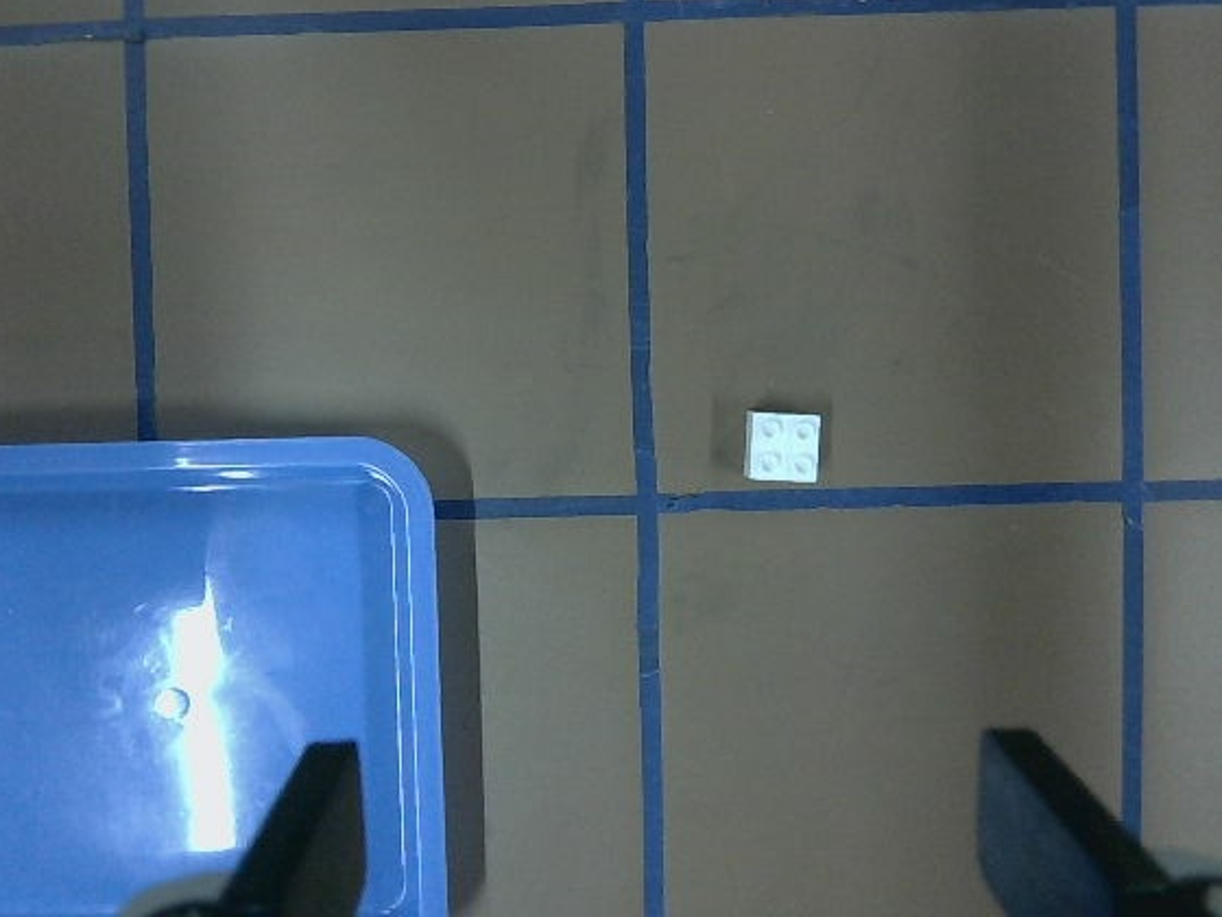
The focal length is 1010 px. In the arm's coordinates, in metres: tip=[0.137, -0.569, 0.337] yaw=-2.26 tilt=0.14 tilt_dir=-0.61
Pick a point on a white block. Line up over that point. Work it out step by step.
White block: pixel (782, 442)
Where the gripper would land: (625, 529)
Offset right in the picture ≈ 0.074 m
Offset up in the picture ≈ 0.041 m
Picture right, in the arm's axes = (cos(yaw), sin(yaw)) = (cos(-2.26), sin(-2.26)) = (-0.636, -0.772)
Picture up, in the arm's axes = (-sin(yaw), cos(yaw)) = (0.772, -0.636)
Move = offset right × picture right + offset up × picture up = 0.074 × (-0.636, -0.772) + 0.041 × (0.772, -0.636) = (-0.015, -0.083) m
New position = tip + move = (0.137, -0.569) + (-0.015, -0.083) = (0.122, -0.652) m
Length of the move = √((-0.015)² + (-0.083)²) = 0.084 m
Lined up before the move (within 0.02 m)? 0.084 ≥ 0.02, so no
